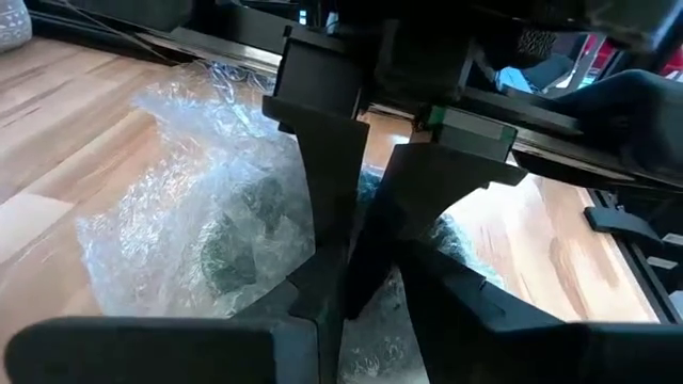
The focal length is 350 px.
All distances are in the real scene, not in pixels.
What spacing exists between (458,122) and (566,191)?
283 mm

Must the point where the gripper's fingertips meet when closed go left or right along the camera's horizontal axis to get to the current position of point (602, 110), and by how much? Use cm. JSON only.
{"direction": "right", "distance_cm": 6.8}

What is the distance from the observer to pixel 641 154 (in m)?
0.093

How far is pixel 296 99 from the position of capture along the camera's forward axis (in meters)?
0.108

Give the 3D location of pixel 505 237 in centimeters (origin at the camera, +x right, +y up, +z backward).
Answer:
(12.3, -3.2, -26.4)

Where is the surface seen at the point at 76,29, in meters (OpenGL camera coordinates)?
(-0.303, 0.188, -0.386)

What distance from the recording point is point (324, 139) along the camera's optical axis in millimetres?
109

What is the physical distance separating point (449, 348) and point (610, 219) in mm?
298

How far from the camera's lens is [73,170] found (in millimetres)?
249

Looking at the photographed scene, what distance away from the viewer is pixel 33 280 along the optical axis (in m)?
0.187

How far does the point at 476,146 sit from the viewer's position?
103 mm

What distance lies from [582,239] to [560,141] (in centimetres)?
21.1

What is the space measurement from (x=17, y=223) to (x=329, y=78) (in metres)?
0.229

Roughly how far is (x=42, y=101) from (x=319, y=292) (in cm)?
36.8

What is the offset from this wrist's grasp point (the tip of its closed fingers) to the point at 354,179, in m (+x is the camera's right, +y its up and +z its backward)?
(-0.007, 0.024, -0.002)

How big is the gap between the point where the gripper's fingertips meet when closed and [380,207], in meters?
0.016

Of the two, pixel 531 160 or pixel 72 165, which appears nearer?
pixel 531 160

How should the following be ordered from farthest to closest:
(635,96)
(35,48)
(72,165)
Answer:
(35,48) > (72,165) > (635,96)

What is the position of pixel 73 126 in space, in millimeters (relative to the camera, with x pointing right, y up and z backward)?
(-226, 58, -285)

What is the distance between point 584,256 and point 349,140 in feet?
0.801

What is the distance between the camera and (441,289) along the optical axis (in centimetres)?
7.1

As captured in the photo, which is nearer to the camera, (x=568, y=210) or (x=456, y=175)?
(x=456, y=175)

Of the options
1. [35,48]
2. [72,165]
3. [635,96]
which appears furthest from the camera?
[35,48]

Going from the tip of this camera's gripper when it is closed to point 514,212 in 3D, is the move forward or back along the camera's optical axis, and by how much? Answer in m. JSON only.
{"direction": "forward", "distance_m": 0.179}

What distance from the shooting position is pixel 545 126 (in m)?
0.107

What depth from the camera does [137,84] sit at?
1.148 ft
